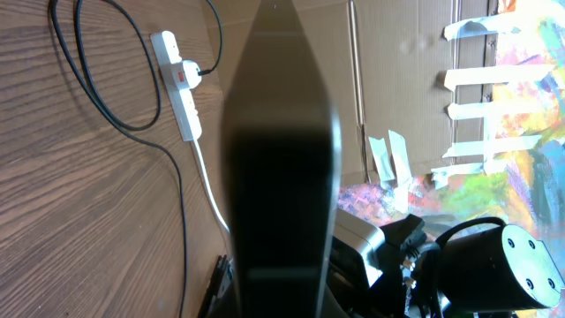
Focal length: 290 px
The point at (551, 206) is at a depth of 42.5 inches.
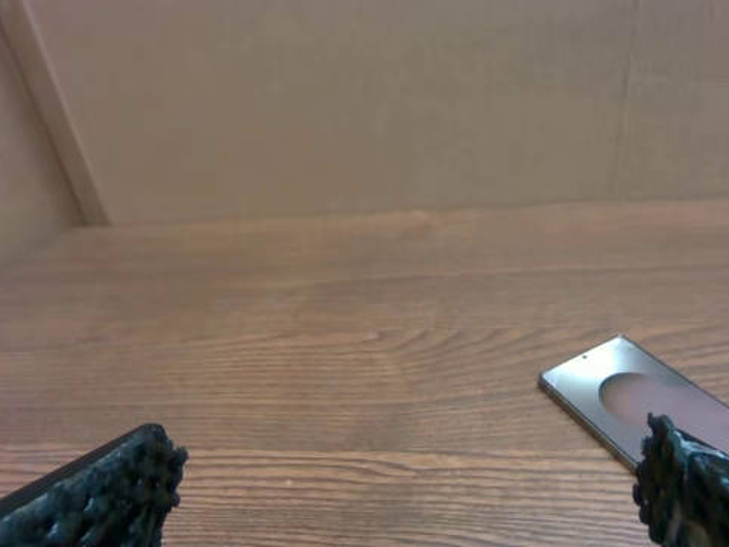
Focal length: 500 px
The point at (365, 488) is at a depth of 11.1 inches.
